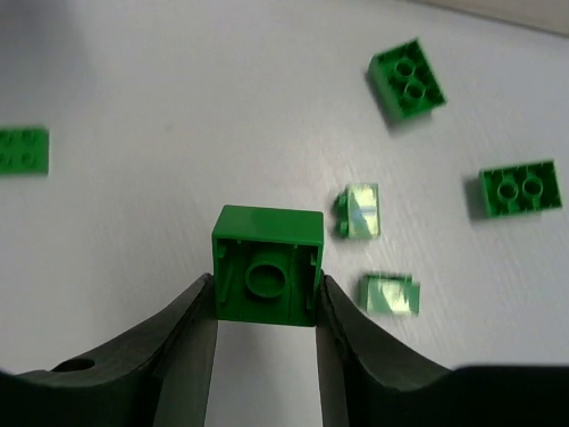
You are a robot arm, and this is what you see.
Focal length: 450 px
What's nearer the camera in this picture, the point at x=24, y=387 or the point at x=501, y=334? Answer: the point at x=24, y=387
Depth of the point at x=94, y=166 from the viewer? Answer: 30.6 cm
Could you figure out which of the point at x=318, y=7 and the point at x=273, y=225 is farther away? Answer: the point at x=318, y=7
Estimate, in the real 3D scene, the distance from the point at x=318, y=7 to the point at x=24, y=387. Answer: 32.7 cm
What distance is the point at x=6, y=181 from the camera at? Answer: 30.5 cm
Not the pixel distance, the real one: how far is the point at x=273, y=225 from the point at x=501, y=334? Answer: 22.7 cm
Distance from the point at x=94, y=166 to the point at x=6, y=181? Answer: 6.2 cm
